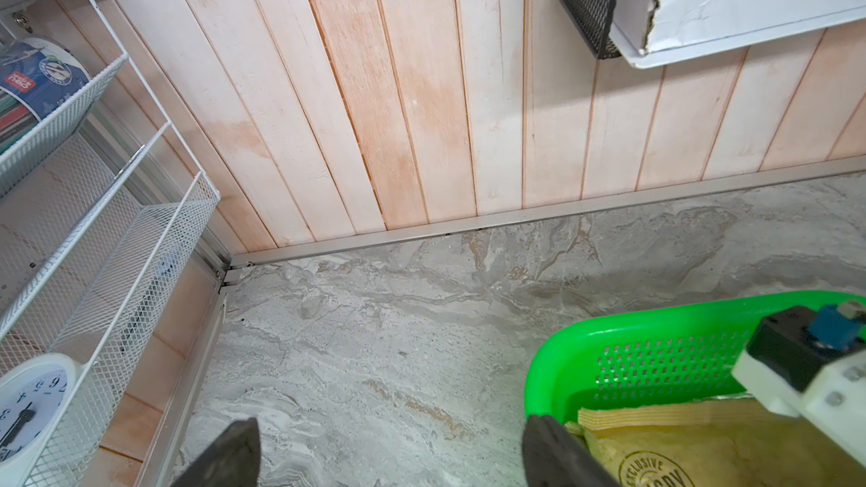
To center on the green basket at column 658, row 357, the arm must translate right.
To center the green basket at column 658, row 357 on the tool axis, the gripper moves 20.3cm right and 12.2cm down.
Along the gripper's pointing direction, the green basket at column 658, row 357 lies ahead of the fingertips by 14.1cm.
